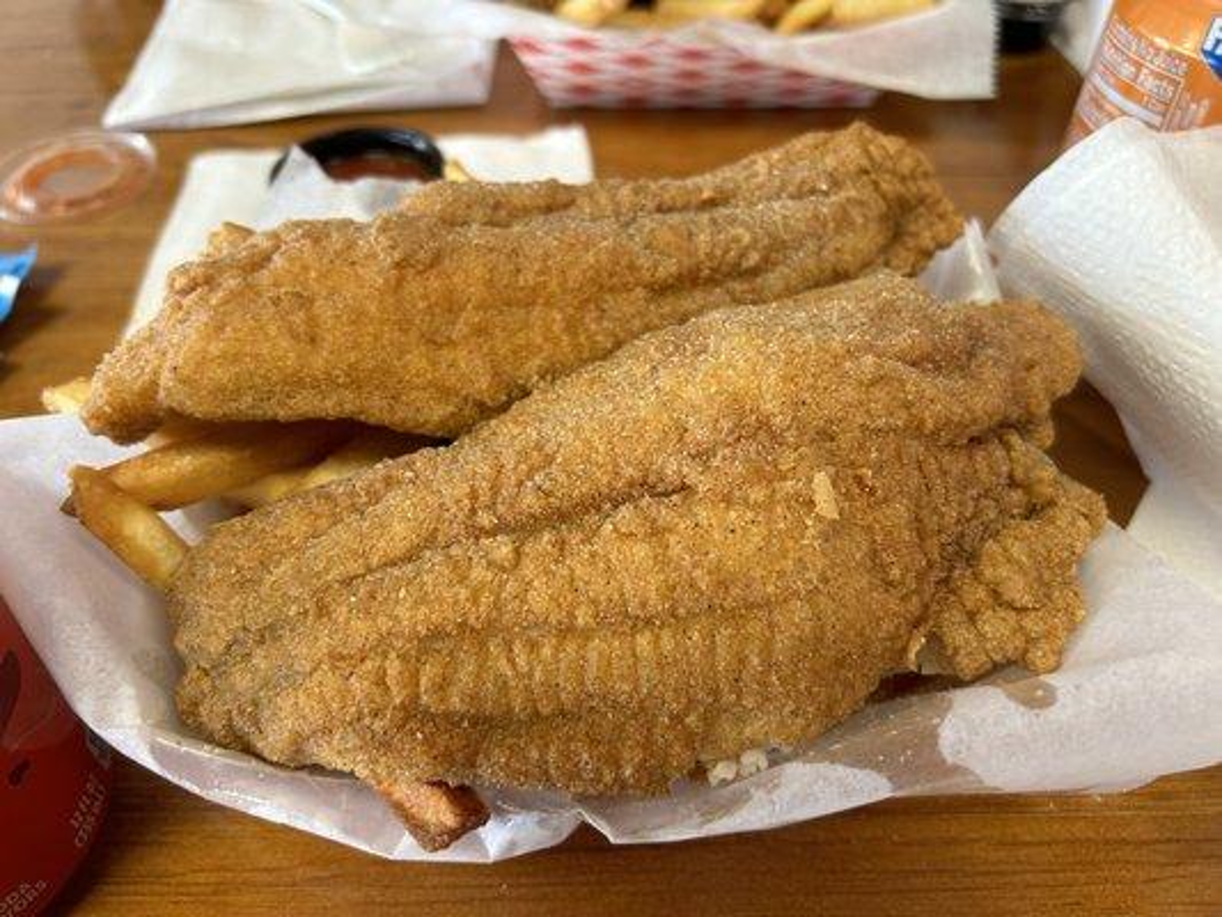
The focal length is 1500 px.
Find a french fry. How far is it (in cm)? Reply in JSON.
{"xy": [221, 461], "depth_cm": 32.4}
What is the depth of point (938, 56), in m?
0.512
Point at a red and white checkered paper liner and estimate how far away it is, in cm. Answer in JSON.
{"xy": [670, 74], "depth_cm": 52.6}
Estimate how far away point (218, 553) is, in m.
0.310
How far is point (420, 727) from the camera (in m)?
0.284
